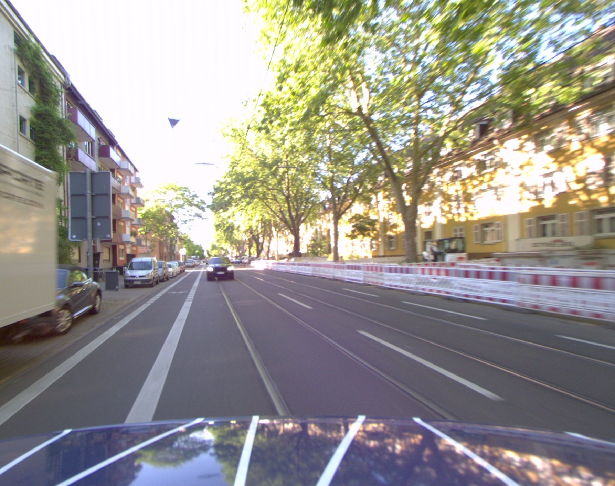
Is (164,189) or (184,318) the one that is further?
(164,189)

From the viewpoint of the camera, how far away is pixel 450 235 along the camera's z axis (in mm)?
32532

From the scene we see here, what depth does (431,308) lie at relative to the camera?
10.6 metres

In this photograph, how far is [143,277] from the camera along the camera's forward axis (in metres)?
16.1

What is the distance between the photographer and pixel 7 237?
11.9 ft

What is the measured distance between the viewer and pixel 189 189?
62.5m

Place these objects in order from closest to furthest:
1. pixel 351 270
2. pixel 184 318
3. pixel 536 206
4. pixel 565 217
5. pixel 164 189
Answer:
1. pixel 184 318
2. pixel 351 270
3. pixel 565 217
4. pixel 536 206
5. pixel 164 189

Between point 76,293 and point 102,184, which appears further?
point 102,184

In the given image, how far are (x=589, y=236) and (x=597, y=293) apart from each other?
1812 centimetres

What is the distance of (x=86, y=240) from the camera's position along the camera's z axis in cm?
1013

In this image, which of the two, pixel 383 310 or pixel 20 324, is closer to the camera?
pixel 20 324

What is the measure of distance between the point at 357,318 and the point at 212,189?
3424 centimetres

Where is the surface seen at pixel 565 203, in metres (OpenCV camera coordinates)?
(16.08, -2.38, 23.33)

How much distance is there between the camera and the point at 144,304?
10961 mm

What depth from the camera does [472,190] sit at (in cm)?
3027

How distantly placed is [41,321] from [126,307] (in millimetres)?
6334

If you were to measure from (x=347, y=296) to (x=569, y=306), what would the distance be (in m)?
6.43

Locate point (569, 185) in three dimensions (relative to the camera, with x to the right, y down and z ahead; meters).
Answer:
(16.10, -3.49, 23.14)

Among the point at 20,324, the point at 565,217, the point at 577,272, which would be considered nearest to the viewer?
the point at 20,324

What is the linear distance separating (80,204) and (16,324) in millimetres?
8064

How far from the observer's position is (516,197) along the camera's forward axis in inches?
1040

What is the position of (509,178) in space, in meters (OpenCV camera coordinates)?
(14.80, -4.72, 26.97)

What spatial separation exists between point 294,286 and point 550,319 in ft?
37.8
